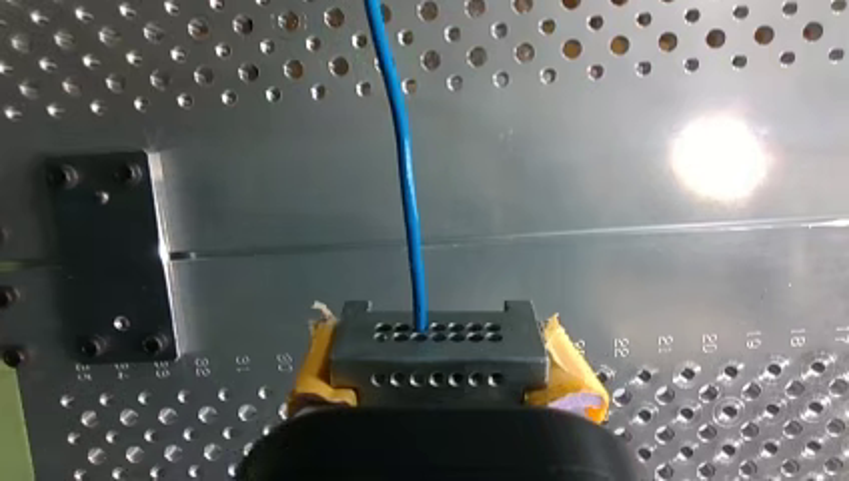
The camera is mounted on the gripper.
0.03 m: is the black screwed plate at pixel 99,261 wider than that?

yes

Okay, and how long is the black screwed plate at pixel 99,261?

0.096 m

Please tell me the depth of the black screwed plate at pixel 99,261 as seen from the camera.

0.282 m

